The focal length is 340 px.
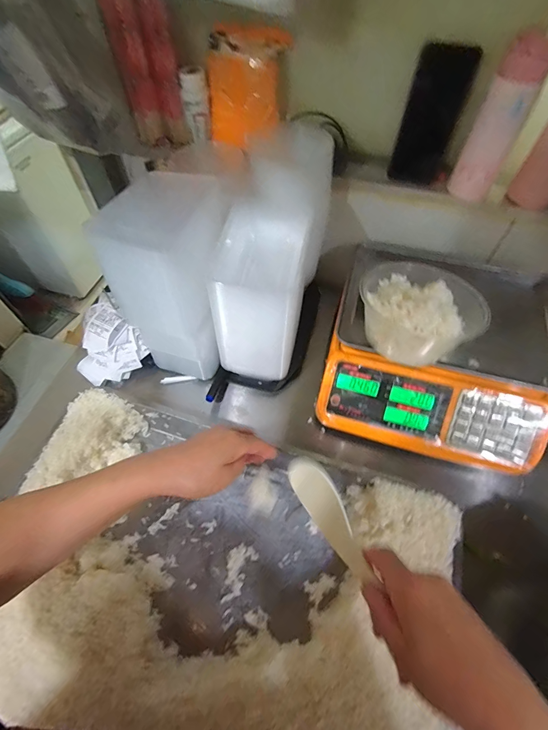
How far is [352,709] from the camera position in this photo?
0.354 metres

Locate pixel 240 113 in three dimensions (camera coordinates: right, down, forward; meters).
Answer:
(-0.053, -0.399, 0.547)

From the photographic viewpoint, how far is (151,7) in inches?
18.67

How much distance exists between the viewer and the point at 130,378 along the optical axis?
62.1 centimetres

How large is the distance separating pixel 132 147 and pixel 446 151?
1.678 feet

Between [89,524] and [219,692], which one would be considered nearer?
[89,524]

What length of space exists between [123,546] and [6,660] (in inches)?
5.83

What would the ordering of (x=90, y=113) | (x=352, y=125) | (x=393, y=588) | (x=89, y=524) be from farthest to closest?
(x=352, y=125) > (x=90, y=113) > (x=89, y=524) > (x=393, y=588)

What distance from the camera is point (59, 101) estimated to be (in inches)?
17.98

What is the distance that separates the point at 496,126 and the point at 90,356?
0.710 metres

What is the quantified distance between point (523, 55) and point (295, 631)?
747 millimetres

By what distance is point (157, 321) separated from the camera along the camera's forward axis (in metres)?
0.499

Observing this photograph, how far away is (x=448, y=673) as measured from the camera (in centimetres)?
21.3

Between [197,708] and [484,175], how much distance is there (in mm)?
760

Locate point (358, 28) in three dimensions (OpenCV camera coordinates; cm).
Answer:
(11.6, -46.4, 47.4)

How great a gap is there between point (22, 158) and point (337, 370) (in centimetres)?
172.9

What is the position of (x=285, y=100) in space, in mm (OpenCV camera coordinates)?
(19, -409, 533)

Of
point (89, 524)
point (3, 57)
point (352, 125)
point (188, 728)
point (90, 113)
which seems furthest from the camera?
point (352, 125)

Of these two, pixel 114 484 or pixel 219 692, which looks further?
pixel 219 692

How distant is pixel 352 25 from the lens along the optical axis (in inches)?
18.57

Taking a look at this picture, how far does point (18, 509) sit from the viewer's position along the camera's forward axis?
0.295m

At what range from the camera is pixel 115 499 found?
0.311 m

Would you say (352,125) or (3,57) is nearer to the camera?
(3,57)
